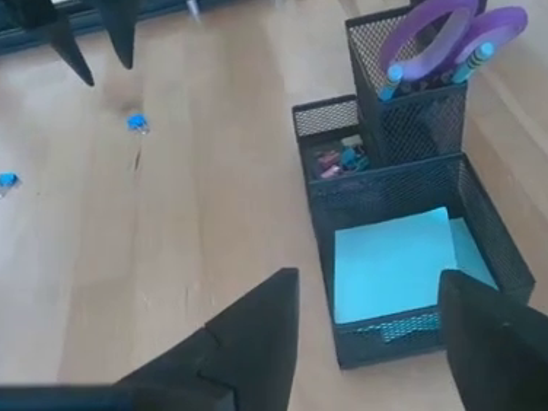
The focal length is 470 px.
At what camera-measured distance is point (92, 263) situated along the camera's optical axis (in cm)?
36.4

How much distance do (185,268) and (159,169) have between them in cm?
11.8

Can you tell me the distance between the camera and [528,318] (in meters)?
0.073

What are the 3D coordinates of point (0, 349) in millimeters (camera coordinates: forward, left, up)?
(329, 178, -95)

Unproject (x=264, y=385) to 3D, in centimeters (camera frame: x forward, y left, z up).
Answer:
(7.2, 0.1, -2.8)

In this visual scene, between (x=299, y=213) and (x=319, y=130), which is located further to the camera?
(x=319, y=130)

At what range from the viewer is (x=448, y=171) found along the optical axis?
0.949ft

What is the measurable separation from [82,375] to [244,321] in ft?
0.864

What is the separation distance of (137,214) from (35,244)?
0.269 feet

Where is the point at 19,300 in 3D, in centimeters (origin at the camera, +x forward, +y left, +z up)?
(35.5, 17.8, -6.8)

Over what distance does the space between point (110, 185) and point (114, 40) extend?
123 mm

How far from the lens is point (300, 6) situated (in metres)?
0.581

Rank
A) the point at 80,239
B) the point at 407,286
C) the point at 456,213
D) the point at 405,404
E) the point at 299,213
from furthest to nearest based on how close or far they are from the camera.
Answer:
1. the point at 80,239
2. the point at 299,213
3. the point at 456,213
4. the point at 407,286
5. the point at 405,404

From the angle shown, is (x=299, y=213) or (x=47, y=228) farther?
(x=47, y=228)

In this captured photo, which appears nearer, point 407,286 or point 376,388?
point 376,388

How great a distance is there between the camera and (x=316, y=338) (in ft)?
0.909

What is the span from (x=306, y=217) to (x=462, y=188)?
11.2 cm

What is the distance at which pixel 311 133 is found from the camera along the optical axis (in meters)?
0.390

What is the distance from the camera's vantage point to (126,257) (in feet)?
1.180

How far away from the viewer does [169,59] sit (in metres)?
0.555

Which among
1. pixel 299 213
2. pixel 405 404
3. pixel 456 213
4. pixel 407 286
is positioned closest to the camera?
pixel 405 404

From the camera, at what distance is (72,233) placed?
39.1cm

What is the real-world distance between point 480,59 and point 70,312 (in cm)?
29.9
